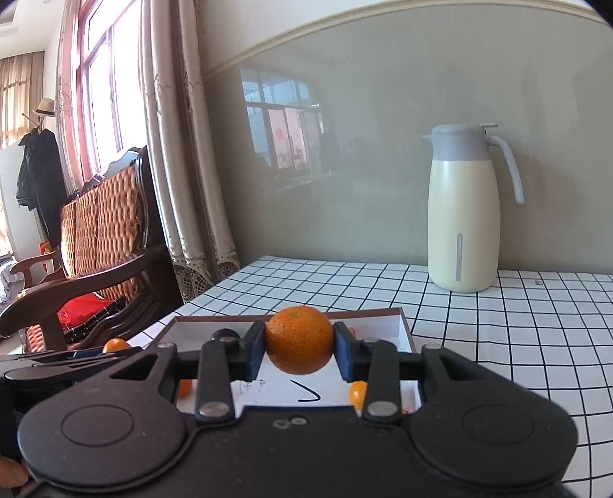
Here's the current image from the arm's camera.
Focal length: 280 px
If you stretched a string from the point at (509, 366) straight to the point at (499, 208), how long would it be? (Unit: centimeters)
My estimate is 25.8 cm.

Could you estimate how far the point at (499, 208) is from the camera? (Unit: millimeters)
The camera is 380 mm from the point at (499, 208).

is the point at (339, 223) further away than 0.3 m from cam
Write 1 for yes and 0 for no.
1

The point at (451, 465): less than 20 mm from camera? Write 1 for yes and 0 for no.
0

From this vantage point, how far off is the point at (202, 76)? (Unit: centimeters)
The camera is 66.7 cm from the point at (202, 76).

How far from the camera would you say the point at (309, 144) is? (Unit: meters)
Close to 0.604 m.

